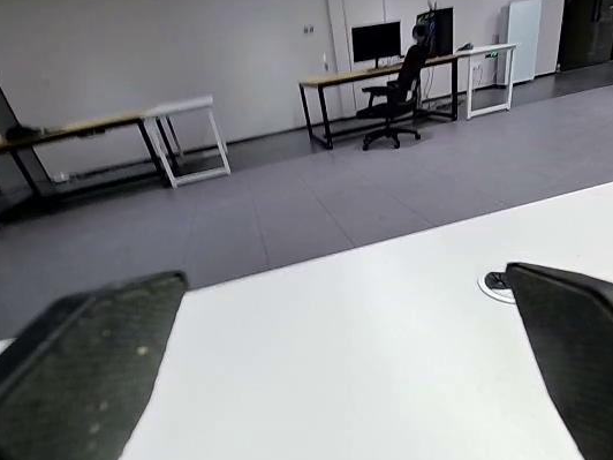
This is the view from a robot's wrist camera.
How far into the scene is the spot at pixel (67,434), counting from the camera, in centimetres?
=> 5.1 centimetres
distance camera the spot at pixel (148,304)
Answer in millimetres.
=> 76 millimetres
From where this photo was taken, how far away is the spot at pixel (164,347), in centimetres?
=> 8.2 centimetres
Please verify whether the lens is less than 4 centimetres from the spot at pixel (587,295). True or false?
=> False
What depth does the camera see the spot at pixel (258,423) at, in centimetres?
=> 24.9 centimetres
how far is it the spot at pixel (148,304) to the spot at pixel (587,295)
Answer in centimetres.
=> 8.9 centimetres
